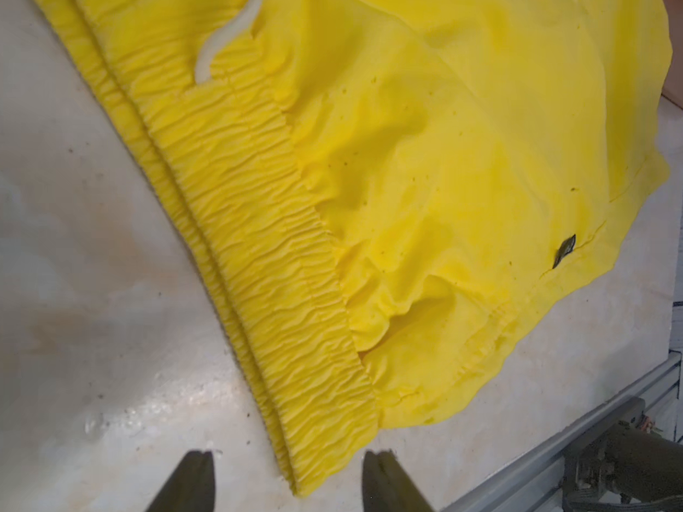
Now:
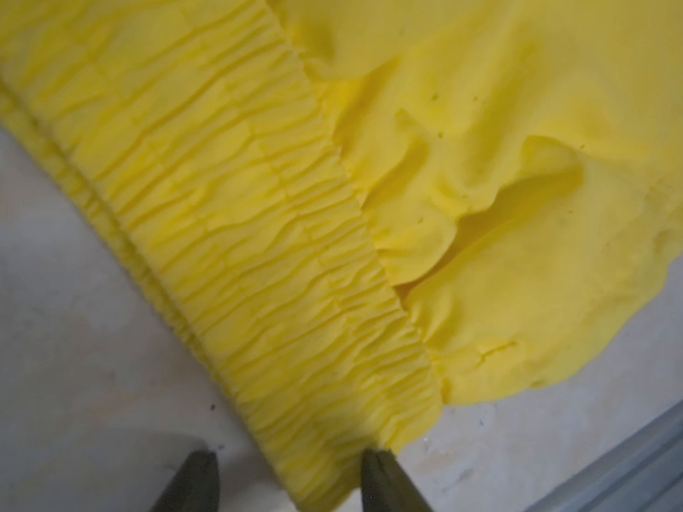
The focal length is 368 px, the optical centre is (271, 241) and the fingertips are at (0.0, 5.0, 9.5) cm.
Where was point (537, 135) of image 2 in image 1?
[432, 274]
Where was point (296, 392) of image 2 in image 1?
[308, 406]
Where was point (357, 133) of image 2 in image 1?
[347, 270]
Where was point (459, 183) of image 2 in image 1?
[392, 298]
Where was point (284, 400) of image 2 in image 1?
[301, 410]
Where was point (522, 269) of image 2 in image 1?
[422, 349]
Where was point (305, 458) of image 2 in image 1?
[307, 447]
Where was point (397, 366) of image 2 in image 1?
[358, 397]
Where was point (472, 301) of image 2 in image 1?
[396, 364]
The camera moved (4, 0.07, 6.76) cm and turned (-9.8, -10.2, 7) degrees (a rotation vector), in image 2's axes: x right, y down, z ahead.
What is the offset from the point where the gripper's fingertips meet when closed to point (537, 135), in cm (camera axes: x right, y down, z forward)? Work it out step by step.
In image 1: (432, 274)
Lens distortion: small, but non-square pixels can throw off triangulation
Depth ≈ 10.3 cm
Right of the camera ≈ 7.5 cm
Down from the camera ≈ -2.8 cm
From the fingertips = (right, down, depth) - fingertips = (7.5, -2.8, 10.3) - (0.0, 5.0, 9.5) = (7.5, -7.8, 0.8) cm
Between the fingers? no
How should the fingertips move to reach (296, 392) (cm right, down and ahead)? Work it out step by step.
In image 1: (308, 406)
Lens distortion: small
With the camera's turn undone = (308, 406) rotated by (9.8, 10.2, -7) degrees = (388, 330)
Parallax in x = 388 - 296 = 92 px
Pixels from centre = 388 - 271 = 117 px
Depth = (focal length · move right - pixels from centre · move ahead) / parallax = (368 · 4 - 117 · 6.76) / 92 = (1472 - 790.92) / 92 = 681.08 / 92 = 7.4 cm
Right of the camera ≈ 0.5 cm
Down from the camera ≈ 2.8 cm
From the fingertips = (right, down, depth) - fingertips = (0.5, 2.8, 7.4) - (0.0, 5.0, 9.5) = (0.5, -2.2, -2.1) cm
Between the fingers? no
